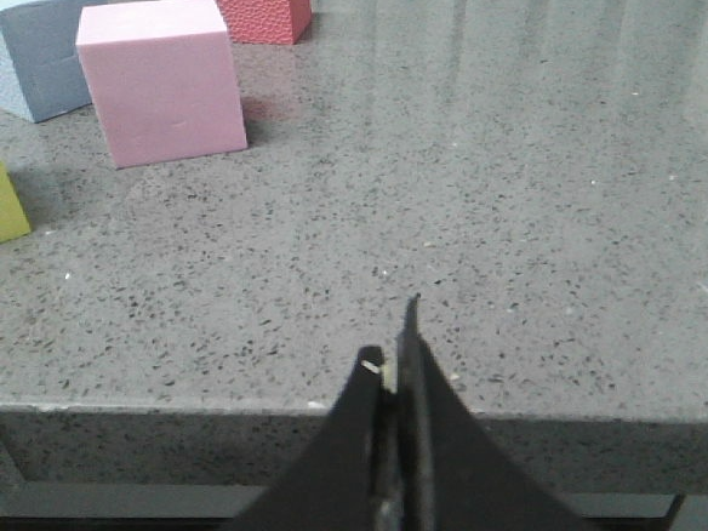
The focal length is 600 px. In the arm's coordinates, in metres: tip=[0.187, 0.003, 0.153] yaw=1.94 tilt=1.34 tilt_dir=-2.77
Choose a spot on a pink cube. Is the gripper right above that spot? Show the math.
Pink cube: pixel (164, 78)
Going straight down, the gripper lands at: (406, 528)
Offset right in the picture ~ -0.101 m
Offset up in the picture ~ 0.180 m
Picture right, in the arm's axes = (cos(yaw), sin(yaw)) = (cos(1.94), sin(1.94)) = (-0.361, 0.933)
Picture up, in the arm's axes = (-sin(yaw), cos(yaw)) = (-0.933, -0.361)
Move = offset right * picture right + offset up * picture up = -0.101 * (-0.361, 0.933) + 0.180 * (-0.933, -0.361) = (-0.131, -0.159) m
Target = tip + move = (0.187, 0.003) + (-0.131, -0.159) = (0.056, -0.156) m
Length of the move = sqrt((-0.131)**2 + (-0.159)**2) = 0.206 m
Lined up (within 0.02 m)? 0.206 >= 0.02, so no
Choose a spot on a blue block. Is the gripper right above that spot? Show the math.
Blue block: pixel (44, 46)
Going straight down, the gripper lands at: (406, 528)
Offset right in the picture ~ -0.182 m
Offset up in the picture ~ 0.236 m
Picture right, in the arm's axes = (cos(yaw), sin(yaw)) = (cos(1.94), sin(1.94)) = (-0.361, 0.933)
Picture up, in the arm's axes = (-sin(yaw), cos(yaw)) = (-0.933, -0.361)
Move = offset right * picture right + offset up * picture up = -0.182 * (-0.361, 0.933) + 0.236 * (-0.933, -0.361) = (-0.154, -0.255) m
Target = tip + move = (0.187, 0.003) + (-0.154, -0.255) = (0.033, -0.252) m
Length of the move = sqrt((-0.154)**2 + (-0.255)**2) = 0.298 m
Lined up (within 0.02 m)? 0.298 >= 0.02, so no
